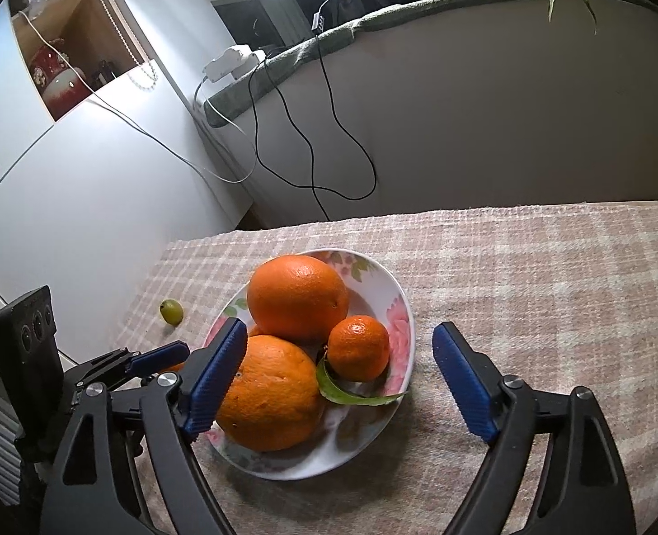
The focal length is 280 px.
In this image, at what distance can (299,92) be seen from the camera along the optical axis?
1.473ft

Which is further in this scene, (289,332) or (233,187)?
(233,187)

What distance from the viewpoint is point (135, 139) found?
0.462m

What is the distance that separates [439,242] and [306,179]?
46.0cm

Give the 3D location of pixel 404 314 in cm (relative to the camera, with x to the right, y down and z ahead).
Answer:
(4.5, 2.8, 16.0)

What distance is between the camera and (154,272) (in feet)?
1.563

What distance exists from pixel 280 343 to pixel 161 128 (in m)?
0.631

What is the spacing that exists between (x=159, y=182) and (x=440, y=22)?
0.641 meters

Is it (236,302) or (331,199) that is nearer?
(236,302)

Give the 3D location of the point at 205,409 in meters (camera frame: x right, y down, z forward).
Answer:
(-0.039, 0.045, 0.073)

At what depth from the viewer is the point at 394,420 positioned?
0.150 meters

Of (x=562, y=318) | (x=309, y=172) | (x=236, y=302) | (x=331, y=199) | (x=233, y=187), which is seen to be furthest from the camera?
(x=233, y=187)

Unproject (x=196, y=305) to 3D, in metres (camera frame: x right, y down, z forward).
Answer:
(-0.173, 0.052, 0.333)

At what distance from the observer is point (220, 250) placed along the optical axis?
0.395m

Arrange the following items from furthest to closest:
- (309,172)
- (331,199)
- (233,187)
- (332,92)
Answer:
(233,187), (331,199), (309,172), (332,92)

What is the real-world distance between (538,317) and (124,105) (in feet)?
2.514

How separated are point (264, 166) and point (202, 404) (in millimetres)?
642

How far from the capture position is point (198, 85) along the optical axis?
0.526 m

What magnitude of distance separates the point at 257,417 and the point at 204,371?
6.3cm

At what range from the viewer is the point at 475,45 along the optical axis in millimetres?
282

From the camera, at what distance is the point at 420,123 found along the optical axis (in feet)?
1.425

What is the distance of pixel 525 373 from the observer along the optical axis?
127 mm

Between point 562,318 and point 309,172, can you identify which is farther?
point 309,172
